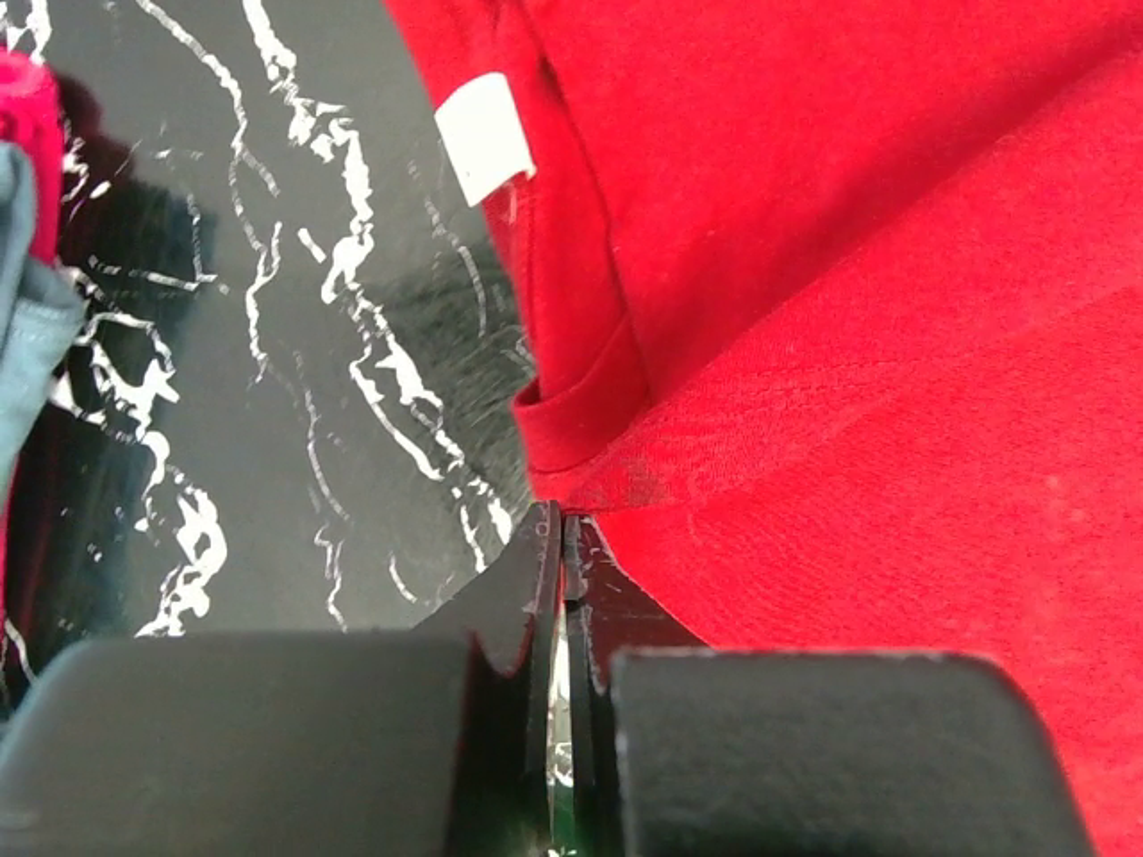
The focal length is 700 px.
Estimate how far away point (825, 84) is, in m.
0.17
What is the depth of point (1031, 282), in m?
0.15
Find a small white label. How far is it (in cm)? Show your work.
Pixel: (477, 120)
Edges: (448, 151), (521, 125)
Size in the image = √((521 - 448)² + (151 - 125)²) = 77 px
Actual size ≈ 2.1 cm
Depth = focal length × actual size / size in the image = 700 × 2.1 / 77 = 19.1 cm
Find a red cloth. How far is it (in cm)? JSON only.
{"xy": [824, 249], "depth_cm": 17.3}
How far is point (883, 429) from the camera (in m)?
0.18
